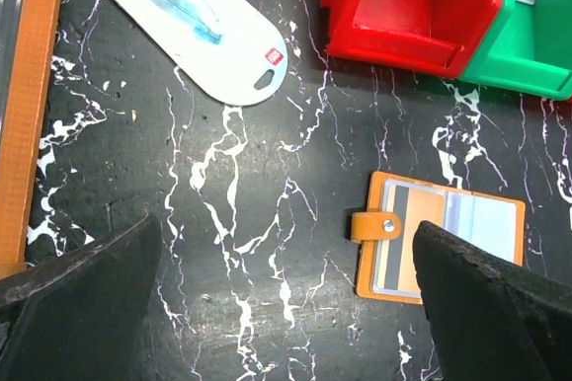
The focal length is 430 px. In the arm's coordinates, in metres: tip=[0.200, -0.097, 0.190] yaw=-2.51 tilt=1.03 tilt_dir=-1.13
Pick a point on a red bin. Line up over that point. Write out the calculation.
Red bin: at (422, 38)
Spot straight below the gripper: (214, 228)
Gap right in the image ≈ 0.151 m
Gap up in the image ≈ 0.149 m
Image right, in the arm's axes = (cos(yaw), sin(yaw)) = (cos(-2.51), sin(-2.51)) = (-0.807, -0.590)
Image up, in the arm's axes = (-sin(yaw), cos(yaw)) = (0.590, -0.807)
Move = gap right * image right + gap up * image up = 0.151 * (-0.807, -0.590) + 0.149 * (0.590, -0.807) = (-0.034, -0.209) m
Goal = tip + move = (0.200, -0.097) + (-0.034, -0.209) = (0.166, -0.306) m
Length of the move = sqrt((-0.034)^2 + (-0.209)^2) = 0.212 m
Lined up before moving (within 0.02 m)? 0.212 >= 0.02, so no
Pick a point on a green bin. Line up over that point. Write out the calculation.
Green bin: at (546, 43)
Spot straight below the gripper: (214, 228)
Gap right in the image ≈ 0.314 m
Gap up in the image ≈ 0.180 m
Image right, in the arm's axes = (cos(yaw), sin(yaw)) = (cos(-2.51), sin(-2.51)) = (-0.807, -0.590)
Image up, in the arm's axes = (-sin(yaw), cos(yaw)) = (0.590, -0.807)
Move = gap right * image right + gap up * image up = 0.314 * (-0.807, -0.590) + 0.180 * (0.590, -0.807) = (-0.147, -0.331) m
Goal = tip + move = (0.200, -0.097) + (-0.147, -0.331) = (0.053, -0.428) m
Length of the move = sqrt((-0.147)^2 + (-0.331)^2) = 0.362 m
Lined up before moving (within 0.02 m)? 0.362 >= 0.02, so no
